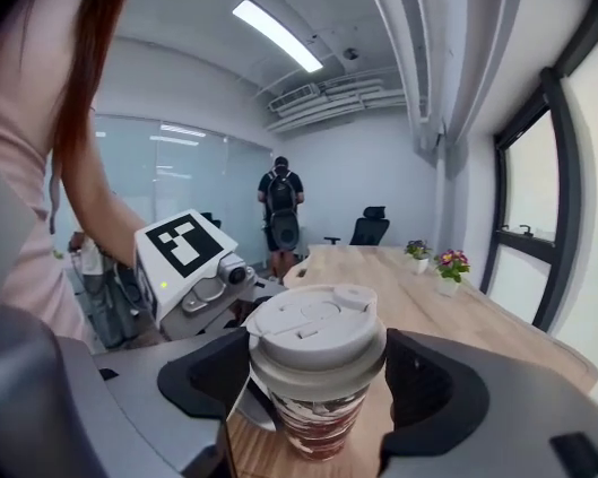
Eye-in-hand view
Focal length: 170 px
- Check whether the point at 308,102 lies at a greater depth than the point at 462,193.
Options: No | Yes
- Yes
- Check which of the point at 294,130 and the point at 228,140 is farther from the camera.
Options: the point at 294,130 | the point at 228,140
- the point at 294,130
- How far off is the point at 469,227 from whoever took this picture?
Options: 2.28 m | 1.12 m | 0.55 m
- 1.12 m
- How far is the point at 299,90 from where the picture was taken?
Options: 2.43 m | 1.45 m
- 2.43 m
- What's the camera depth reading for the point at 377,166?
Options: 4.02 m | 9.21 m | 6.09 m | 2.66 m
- 2.66 m
